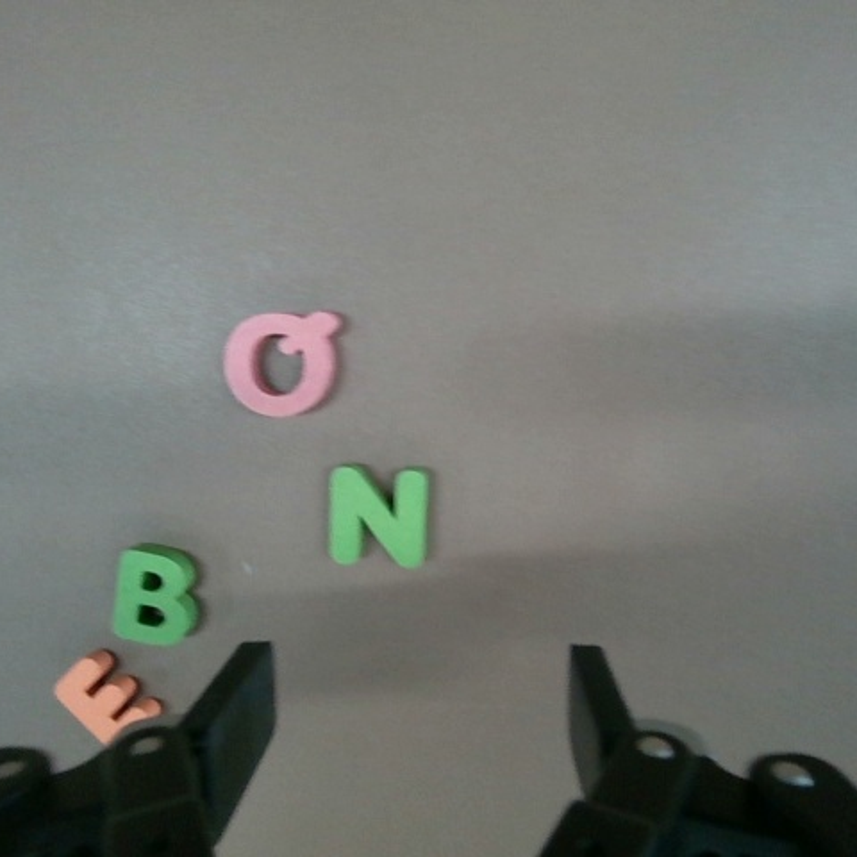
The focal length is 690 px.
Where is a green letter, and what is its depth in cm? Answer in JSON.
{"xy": [359, 507], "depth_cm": 21.6}
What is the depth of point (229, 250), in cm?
21.5
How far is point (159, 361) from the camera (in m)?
0.222
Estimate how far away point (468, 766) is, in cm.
23.6
